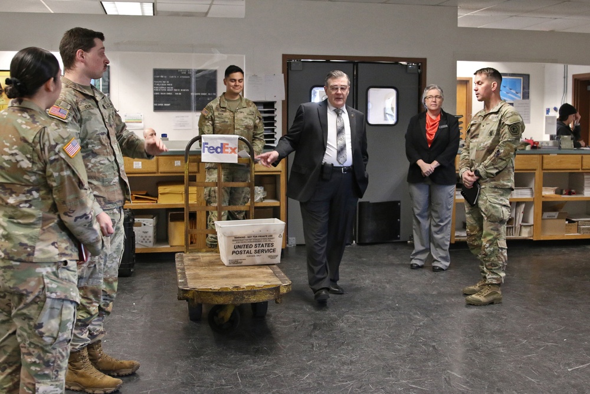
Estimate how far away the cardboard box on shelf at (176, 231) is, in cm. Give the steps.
Opposite edges: (176, 211), (176, 246)
True size ≈ 34.6 cm
Size in pixels = 246 − 211 = 35 px
Focal length ≈ 600 px
Distance from the camera = focal length × true size ÷ size in pixels = 600 × 34.6 ÷ 35 = 593.1 cm
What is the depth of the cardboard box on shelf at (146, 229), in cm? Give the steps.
Opposite edges: (145, 215), (145, 247)
True size ≈ 31.9 cm
Size in pixels = 247 − 215 = 32 px
Distance from the camera = focal length × true size ÷ size in pixels = 600 × 31.9 ÷ 32 = 598.1 cm
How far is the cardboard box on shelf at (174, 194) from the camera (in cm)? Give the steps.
Opposite edges: (157, 192), (196, 192)
True size ≈ 39.0 cm
Size in pixels = 196 − 157 = 39 px
Distance from the camera = focal length × true size ÷ size in pixels = 600 × 39.0 ÷ 39 = 600.0 cm
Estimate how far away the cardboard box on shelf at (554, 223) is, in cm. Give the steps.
Opposite edges: (541, 223), (565, 223)
True size ≈ 27.6 cm
Size in pixels = 565 − 541 = 24 px
Distance from the camera = focal length × true size ÷ size in pixels = 600 × 27.6 ÷ 24 = 690.0 cm
